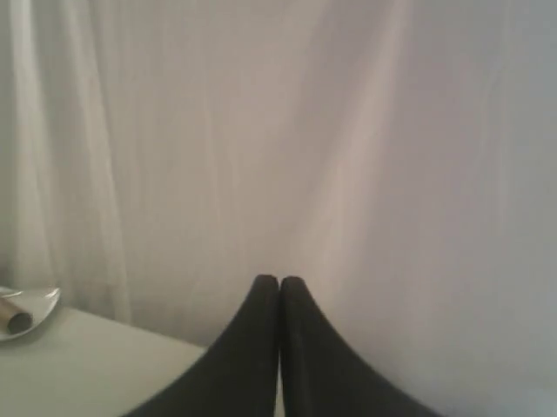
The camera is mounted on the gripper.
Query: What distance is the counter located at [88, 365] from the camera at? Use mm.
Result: Maybe 781 millimetres.
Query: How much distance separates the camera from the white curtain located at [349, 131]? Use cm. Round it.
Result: Roughly 60 centimetres from the viewpoint.
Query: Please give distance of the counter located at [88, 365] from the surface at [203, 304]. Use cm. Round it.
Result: Roughly 23 centimetres.
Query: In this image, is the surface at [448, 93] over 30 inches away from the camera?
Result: no
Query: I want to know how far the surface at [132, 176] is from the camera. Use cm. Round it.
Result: It's 81 centimetres away.
